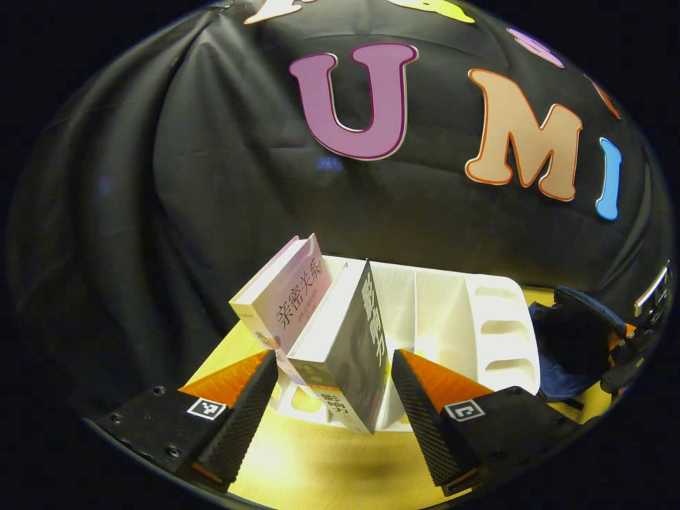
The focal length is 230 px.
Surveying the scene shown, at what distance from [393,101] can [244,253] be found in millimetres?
574

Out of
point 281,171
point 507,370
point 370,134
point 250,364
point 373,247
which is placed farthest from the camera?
point 373,247

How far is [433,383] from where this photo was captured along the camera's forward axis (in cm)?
9.3

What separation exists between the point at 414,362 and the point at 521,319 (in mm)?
236

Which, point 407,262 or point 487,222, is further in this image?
point 407,262

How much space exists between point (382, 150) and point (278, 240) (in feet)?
1.281

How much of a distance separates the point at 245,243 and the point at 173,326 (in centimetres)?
39.5

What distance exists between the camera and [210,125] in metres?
0.385

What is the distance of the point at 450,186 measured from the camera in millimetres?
424

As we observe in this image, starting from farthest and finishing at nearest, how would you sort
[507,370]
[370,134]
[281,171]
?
[281,171], [370,134], [507,370]

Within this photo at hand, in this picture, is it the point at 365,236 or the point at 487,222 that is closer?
the point at 487,222

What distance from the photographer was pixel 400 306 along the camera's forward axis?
0.367 m

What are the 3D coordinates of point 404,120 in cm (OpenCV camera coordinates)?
(11.2, -26.5, 31.6)

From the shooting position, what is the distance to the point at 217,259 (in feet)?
1.983

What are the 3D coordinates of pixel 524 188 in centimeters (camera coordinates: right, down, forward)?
(40.6, -16.9, 35.6)

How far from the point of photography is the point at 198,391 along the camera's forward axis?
75 mm

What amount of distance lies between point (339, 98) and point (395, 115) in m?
0.127

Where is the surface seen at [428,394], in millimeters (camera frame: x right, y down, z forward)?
(43, 75, 83)

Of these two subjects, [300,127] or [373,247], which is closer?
[300,127]

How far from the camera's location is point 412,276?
337mm

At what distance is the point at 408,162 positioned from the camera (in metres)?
0.416

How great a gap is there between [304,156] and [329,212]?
0.174 meters

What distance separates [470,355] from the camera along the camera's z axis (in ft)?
0.742
